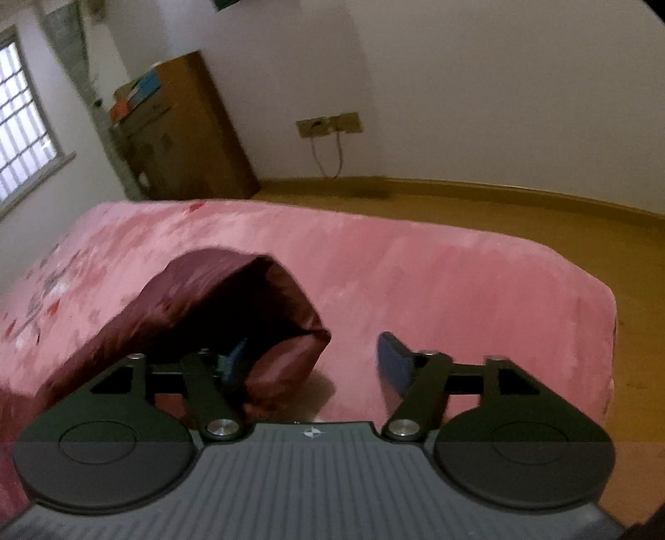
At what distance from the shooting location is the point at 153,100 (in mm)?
1440

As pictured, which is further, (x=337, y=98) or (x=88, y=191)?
(x=88, y=191)

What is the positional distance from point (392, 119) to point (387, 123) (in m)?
0.033

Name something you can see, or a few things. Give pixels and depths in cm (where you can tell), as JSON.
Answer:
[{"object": "pink bed blanket", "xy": [436, 283]}, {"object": "wooden cabinet", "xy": [187, 141], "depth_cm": 162.6}, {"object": "maroon puffer jacket", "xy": [200, 308]}, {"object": "brown floor", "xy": [540, 216], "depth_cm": 110.0}]

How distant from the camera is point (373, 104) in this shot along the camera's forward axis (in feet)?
3.941

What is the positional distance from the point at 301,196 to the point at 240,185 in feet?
1.386

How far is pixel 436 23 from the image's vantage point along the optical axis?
0.812m

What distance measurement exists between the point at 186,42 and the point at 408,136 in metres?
1.441

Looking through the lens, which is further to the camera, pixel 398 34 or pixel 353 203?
pixel 353 203

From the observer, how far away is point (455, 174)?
1.248m

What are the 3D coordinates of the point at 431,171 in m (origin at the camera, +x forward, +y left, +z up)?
(1.305, -0.455, 0.471)

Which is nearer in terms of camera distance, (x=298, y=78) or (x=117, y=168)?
(x=298, y=78)

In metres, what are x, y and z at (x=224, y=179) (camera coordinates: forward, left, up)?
(1.824, 0.670, 0.607)

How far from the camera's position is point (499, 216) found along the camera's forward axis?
1178mm

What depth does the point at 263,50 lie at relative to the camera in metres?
1.208

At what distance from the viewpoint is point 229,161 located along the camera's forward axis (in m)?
1.762

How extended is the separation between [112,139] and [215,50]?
1378mm

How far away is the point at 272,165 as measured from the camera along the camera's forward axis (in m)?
1.769
